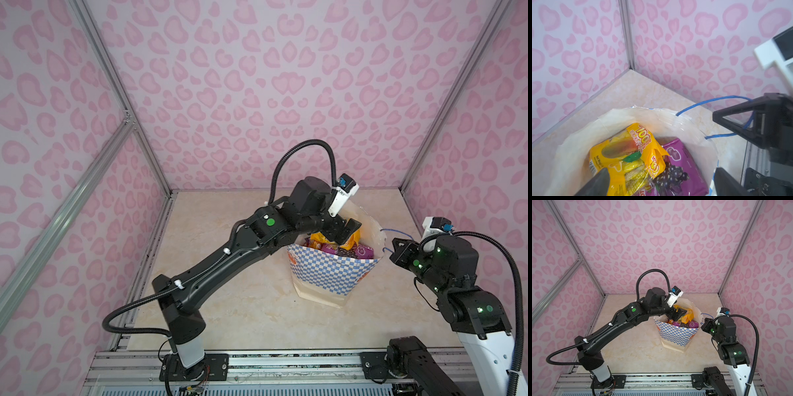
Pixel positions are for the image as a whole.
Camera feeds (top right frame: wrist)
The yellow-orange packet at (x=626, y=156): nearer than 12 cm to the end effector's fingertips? no
